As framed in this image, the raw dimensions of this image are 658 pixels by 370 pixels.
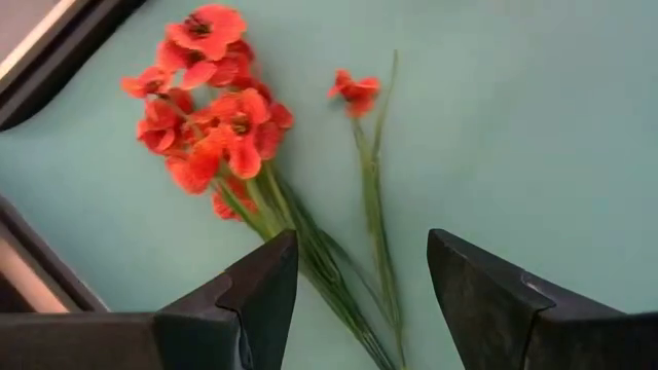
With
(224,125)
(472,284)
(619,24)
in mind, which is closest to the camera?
(472,284)

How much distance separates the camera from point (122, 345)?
0.118ft

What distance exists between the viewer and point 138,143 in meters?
0.207

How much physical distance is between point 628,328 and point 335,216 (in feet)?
0.534

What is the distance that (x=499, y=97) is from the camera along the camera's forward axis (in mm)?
193

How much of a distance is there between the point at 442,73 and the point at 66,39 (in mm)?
222

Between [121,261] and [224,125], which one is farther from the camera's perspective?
[121,261]

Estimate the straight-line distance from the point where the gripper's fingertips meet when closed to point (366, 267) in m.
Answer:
0.090

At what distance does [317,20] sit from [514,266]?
0.178 metres

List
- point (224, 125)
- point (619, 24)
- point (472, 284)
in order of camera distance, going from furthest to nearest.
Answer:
point (619, 24)
point (224, 125)
point (472, 284)

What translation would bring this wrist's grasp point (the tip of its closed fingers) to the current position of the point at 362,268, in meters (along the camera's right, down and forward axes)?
(0.007, 0.028, 0.085)

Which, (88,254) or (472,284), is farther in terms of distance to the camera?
(88,254)

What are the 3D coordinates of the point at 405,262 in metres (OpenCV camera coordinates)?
(0.044, 0.044, 0.199)

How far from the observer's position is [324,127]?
0.653ft

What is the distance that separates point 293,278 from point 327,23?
161 millimetres

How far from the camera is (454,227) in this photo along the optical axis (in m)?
0.196

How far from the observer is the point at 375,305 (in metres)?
0.195

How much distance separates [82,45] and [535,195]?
282mm

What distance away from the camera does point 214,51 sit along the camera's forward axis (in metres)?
0.144

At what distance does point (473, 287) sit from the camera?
0.077 m

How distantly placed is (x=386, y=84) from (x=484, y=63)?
0.059 meters

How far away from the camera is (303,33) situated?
19.9 cm

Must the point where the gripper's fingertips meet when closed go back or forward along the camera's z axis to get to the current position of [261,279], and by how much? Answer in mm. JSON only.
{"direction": "back", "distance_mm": 39}

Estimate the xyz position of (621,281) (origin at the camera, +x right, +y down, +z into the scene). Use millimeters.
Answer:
(168, 54, 191)

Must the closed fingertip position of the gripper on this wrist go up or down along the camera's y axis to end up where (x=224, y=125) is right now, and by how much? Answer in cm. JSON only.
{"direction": "up", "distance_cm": 4.8}

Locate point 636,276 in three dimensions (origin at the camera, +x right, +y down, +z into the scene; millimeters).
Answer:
(176, 51, 190)
